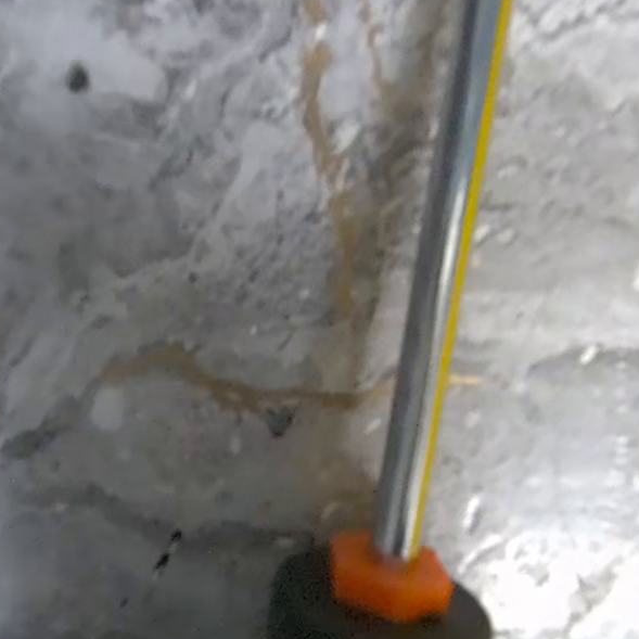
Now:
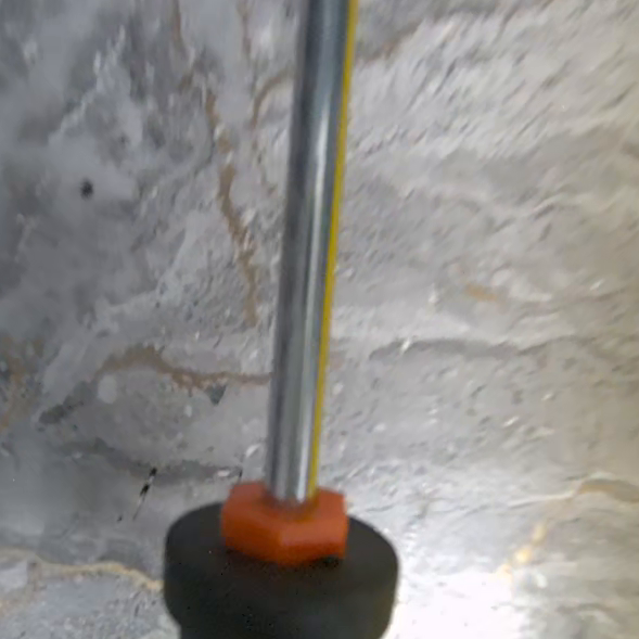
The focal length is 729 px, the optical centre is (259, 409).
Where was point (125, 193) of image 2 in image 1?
[142, 90]
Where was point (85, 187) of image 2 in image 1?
[75, 76]
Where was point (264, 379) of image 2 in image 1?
[357, 394]
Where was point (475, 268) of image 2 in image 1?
out of view
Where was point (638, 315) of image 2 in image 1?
out of view
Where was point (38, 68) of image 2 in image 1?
out of view
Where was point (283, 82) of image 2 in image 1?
out of view
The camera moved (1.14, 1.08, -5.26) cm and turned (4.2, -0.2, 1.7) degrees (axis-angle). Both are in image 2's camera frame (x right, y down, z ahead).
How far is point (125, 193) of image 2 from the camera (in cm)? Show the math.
In image 1: (142, 90)
Lens distortion: small, but non-square pixels can throw off triangulation
Depth ≈ 13.7 cm
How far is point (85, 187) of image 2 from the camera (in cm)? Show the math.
In image 1: (75, 76)
Lens distortion: small, but non-square pixels can throw off triangulation
Depth ≈ 13.7 cm
